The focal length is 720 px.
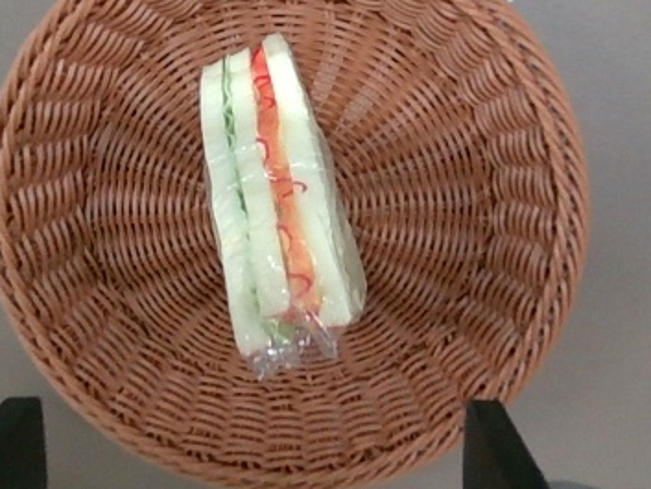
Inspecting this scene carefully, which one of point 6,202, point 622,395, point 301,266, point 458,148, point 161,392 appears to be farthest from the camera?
point 622,395

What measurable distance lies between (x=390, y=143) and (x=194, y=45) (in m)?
0.11

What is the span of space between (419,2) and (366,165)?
3.48 inches

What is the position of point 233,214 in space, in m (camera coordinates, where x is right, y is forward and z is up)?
(-0.039, 0.299, 0.013)

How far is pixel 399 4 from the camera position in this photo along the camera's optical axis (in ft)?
1.10

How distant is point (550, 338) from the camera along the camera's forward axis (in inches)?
13.96

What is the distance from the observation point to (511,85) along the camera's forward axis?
0.33 metres

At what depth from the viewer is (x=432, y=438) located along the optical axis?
37.4cm

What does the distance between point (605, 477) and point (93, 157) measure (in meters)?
0.35

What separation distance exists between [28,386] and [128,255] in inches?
4.36

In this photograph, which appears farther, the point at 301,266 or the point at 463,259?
the point at 463,259

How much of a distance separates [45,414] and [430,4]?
0.33 metres

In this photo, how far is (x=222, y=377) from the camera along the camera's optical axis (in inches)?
16.35

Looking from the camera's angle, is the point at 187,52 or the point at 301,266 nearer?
the point at 301,266

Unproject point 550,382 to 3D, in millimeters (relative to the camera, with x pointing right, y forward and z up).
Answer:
(131, 426, -80)

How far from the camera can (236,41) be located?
358mm

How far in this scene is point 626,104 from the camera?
377mm

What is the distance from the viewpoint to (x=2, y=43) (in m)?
0.37

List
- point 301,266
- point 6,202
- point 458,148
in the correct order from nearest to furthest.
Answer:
point 301,266
point 6,202
point 458,148

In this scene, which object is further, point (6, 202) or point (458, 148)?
point (458, 148)

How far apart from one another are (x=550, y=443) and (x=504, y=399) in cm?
9.4

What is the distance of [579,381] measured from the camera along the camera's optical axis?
1.396 feet

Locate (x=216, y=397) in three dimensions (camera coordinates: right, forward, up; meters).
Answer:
(-0.061, 0.410, -0.085)
